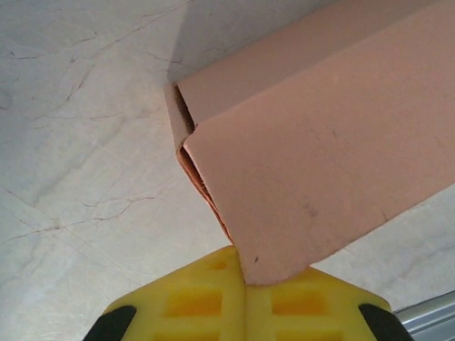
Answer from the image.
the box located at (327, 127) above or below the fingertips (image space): above
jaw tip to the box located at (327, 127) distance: 0.042 m
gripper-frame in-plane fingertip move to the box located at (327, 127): right 0.021 m and up 0.033 m
